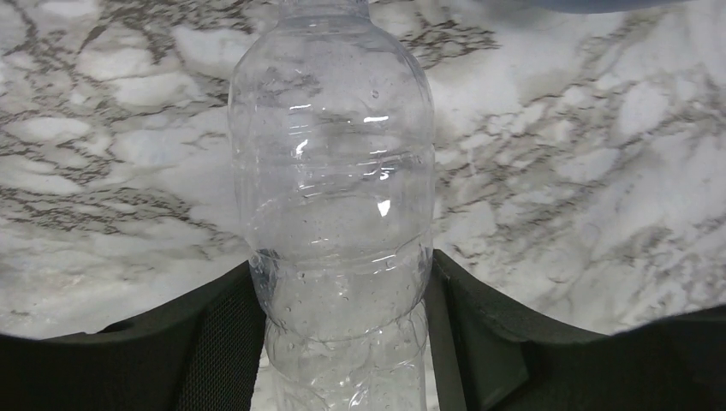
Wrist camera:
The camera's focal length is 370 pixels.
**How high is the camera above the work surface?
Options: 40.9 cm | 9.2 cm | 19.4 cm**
19.4 cm

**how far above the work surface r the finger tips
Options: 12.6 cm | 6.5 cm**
6.5 cm

